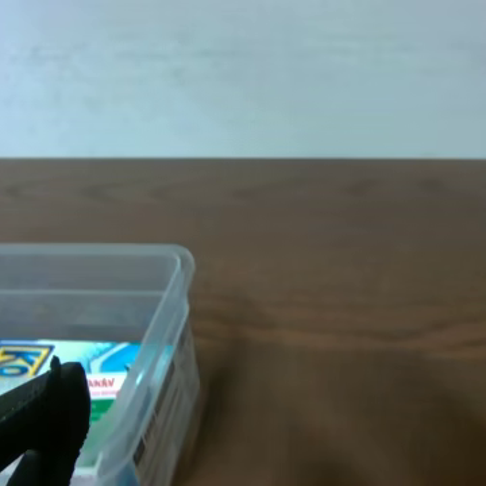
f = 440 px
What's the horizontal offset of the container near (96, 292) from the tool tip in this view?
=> I'd say 13.0 cm to the left.
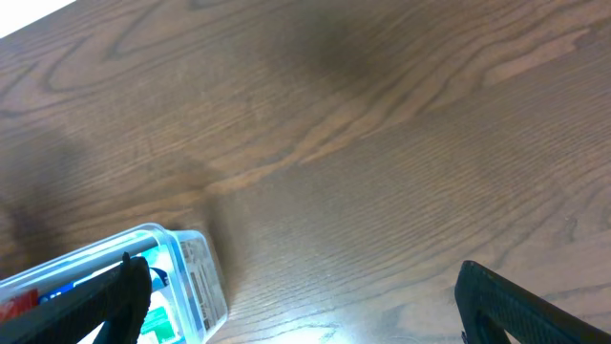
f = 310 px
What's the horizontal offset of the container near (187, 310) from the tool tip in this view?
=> I'd say 10.6 cm to the left.
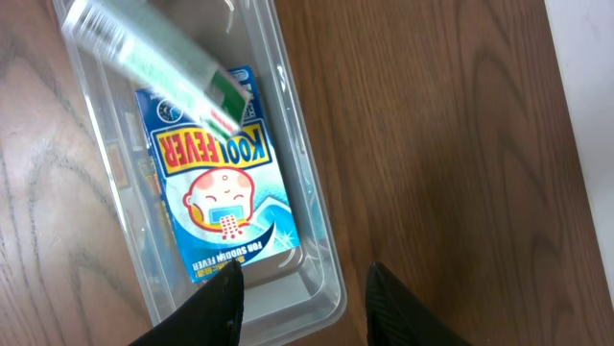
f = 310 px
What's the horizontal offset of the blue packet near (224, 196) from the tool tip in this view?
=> I'd say 7.0 cm to the left.
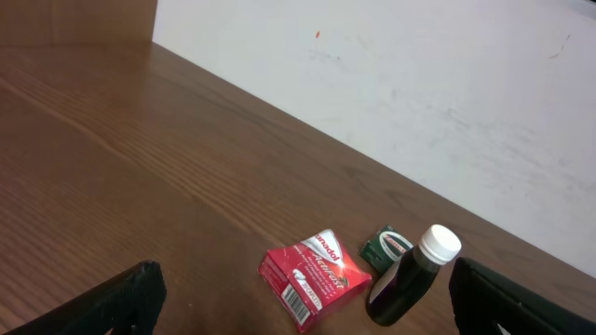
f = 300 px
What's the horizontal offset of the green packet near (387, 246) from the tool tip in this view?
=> I'd say 10.5 cm to the right.
